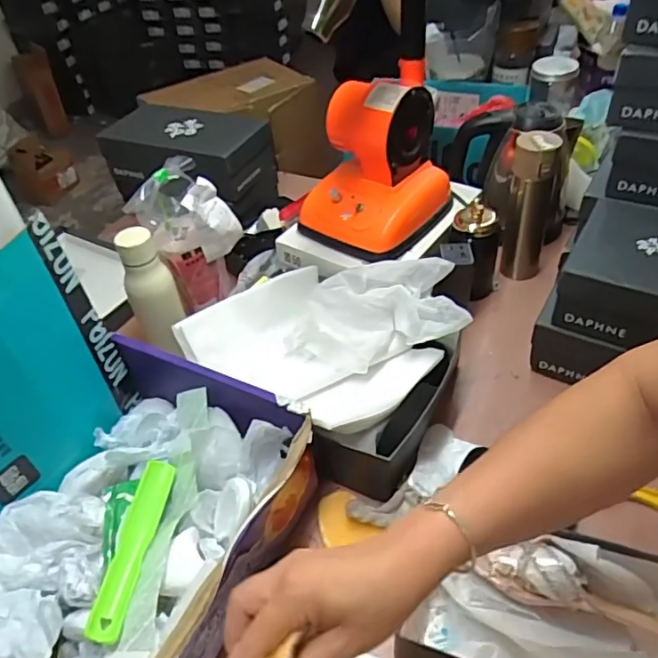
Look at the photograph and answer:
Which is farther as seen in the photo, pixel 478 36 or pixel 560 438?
pixel 478 36

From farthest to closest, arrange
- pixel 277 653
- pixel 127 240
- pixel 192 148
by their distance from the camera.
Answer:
pixel 192 148 > pixel 127 240 > pixel 277 653

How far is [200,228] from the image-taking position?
30.92 inches

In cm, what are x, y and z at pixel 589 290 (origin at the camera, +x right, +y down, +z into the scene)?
(31.3, -4.7, 68.4)

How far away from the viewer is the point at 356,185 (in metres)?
0.864

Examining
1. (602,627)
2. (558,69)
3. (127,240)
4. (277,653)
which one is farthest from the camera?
(558,69)

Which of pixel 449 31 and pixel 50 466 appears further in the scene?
pixel 449 31

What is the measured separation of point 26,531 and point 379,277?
0.518m

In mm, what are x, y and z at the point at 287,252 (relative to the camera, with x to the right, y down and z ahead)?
(-65, -122, 899)

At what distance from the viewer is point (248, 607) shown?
14.24 inches

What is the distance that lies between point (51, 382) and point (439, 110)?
1.041 metres

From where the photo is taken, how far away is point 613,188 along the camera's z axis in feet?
2.557

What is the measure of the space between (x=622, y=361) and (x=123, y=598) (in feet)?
1.654

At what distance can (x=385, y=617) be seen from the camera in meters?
0.341

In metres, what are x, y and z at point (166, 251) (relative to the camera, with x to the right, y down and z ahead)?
(-0.227, -0.109, 0.794)

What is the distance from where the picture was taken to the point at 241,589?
0.369 m

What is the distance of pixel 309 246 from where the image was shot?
0.870 m

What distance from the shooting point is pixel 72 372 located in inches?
26.15

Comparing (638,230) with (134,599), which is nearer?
(134,599)

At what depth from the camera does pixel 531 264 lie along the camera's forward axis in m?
0.964

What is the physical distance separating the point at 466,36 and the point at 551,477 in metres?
1.123

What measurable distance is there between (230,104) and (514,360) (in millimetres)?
1346

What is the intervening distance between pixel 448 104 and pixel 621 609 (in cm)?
108.4
